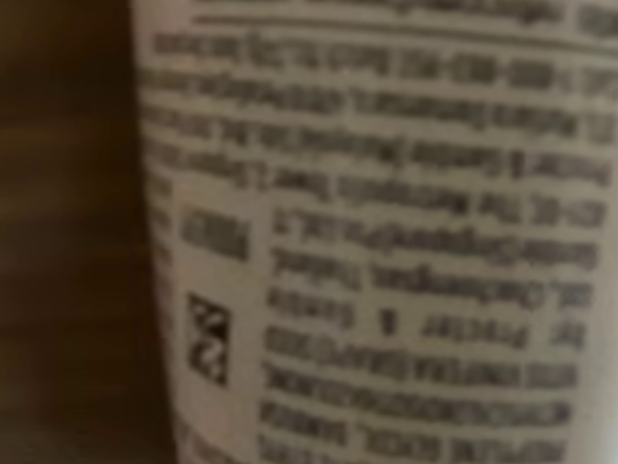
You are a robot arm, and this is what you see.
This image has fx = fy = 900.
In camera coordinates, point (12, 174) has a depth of 0.098 metres.
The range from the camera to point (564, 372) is 0.060 metres.
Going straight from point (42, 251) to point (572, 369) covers 0.062 metres.
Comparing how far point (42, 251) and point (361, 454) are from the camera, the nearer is point (361, 454).
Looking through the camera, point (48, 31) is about 0.095 metres away.
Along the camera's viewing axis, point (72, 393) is 0.103 metres out.
